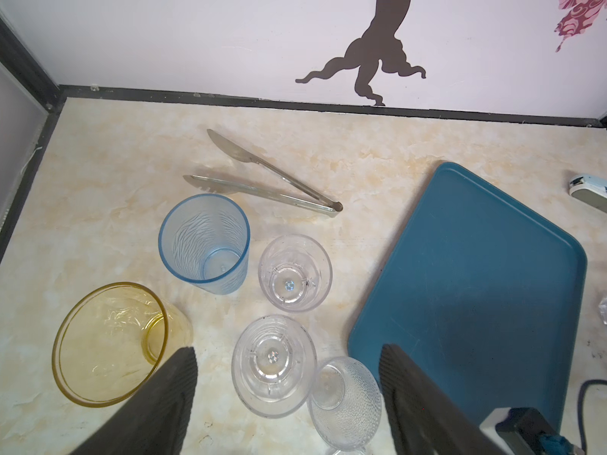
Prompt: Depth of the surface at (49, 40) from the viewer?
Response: approx. 364 mm

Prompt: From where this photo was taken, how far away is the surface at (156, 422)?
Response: approx. 71 mm

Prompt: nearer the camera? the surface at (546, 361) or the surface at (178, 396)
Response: the surface at (178, 396)

